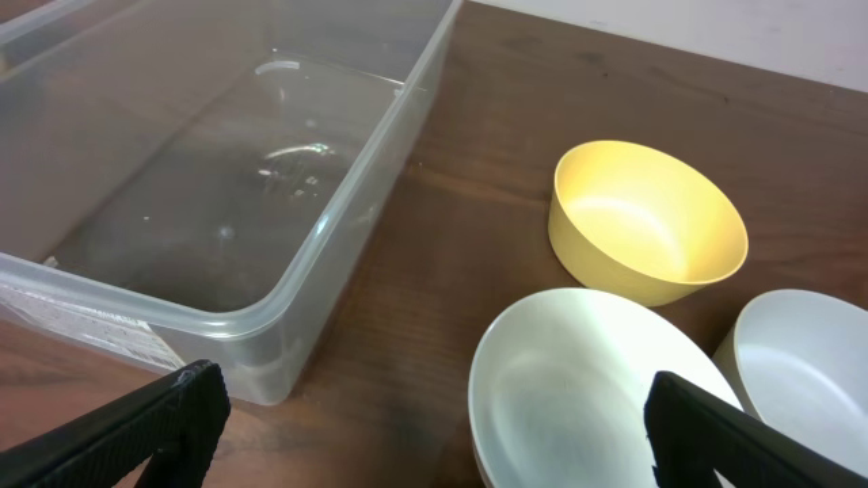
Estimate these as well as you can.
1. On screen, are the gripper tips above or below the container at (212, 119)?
below
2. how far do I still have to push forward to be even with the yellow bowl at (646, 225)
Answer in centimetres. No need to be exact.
22
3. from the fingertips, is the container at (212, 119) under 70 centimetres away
yep
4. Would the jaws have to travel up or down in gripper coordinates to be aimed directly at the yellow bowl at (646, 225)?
down
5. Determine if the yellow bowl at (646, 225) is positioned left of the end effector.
nope
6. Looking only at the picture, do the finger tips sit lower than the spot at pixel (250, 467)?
nope
